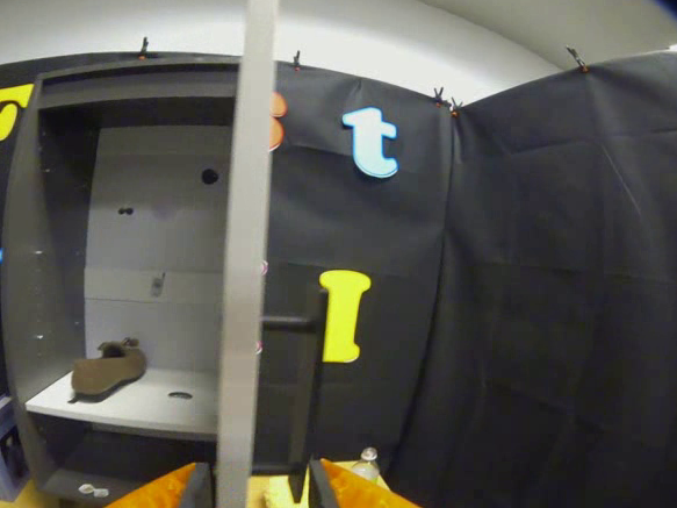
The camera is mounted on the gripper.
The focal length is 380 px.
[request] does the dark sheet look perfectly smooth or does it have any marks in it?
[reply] it has visible creases and fold lines running across it.
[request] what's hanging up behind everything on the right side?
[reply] there's a big black sheet of fabric hung up like a curtain.
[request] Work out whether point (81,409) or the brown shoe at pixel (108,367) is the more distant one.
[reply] the brown shoe at pixel (108,367)
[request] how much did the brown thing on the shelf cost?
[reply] can't tell from a photo
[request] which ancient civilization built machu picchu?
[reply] the inca
